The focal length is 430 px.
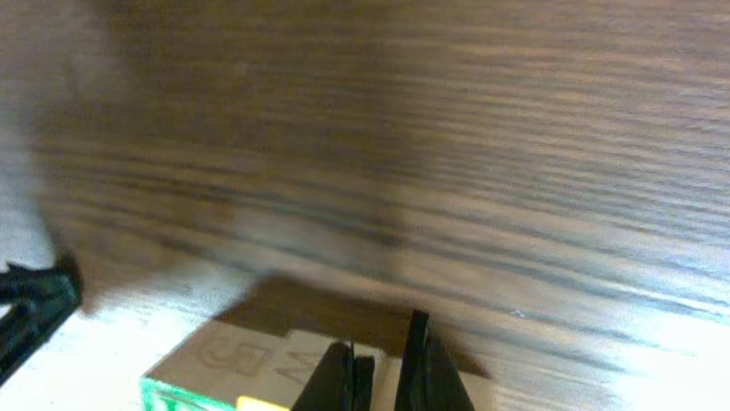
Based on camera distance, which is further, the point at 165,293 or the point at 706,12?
the point at 165,293

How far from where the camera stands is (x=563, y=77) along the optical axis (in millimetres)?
93

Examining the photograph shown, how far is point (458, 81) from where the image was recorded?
0.326 ft

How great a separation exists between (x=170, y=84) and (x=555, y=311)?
0.392 feet

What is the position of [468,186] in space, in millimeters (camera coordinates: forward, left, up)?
(105, -25, 5)

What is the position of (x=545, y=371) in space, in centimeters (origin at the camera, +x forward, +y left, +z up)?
(11.3, -4.7, -4.4)

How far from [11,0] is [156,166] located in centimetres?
6.6

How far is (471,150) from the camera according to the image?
10.3cm

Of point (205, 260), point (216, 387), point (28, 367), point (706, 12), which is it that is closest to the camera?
point (706, 12)

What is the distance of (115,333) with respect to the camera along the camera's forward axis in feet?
0.512

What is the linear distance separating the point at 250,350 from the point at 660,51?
4.85 inches

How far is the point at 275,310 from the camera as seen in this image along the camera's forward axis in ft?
0.433

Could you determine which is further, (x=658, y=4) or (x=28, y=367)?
(x=28, y=367)

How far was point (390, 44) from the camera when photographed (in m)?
0.101

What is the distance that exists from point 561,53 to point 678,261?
0.175 feet

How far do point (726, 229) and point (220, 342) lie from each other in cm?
13.0

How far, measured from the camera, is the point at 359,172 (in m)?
0.112

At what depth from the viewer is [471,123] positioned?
3.98 inches

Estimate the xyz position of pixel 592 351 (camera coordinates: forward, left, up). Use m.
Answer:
(0.108, -0.057, -0.037)

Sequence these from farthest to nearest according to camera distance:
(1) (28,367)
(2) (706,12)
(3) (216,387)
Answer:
1. (1) (28,367)
2. (3) (216,387)
3. (2) (706,12)

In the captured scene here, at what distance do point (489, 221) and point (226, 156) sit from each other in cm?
7.4

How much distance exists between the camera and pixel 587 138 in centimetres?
9.5

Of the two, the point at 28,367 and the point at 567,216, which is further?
the point at 28,367
